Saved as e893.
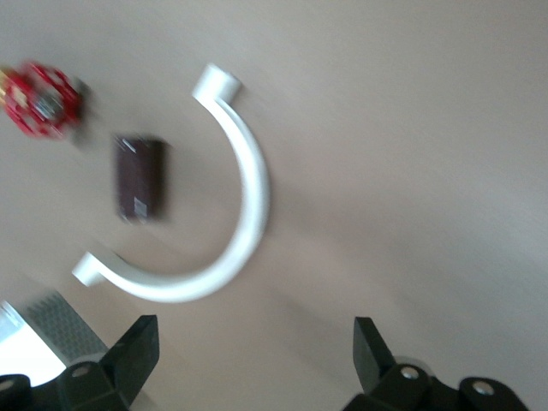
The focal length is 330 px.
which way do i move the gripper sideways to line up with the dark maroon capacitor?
Left.
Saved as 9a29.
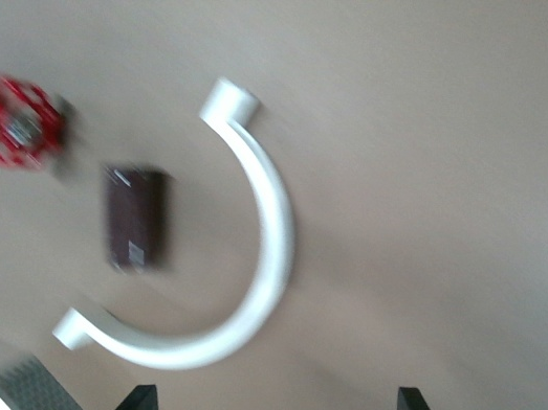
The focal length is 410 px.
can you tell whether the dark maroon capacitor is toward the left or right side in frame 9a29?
Left.
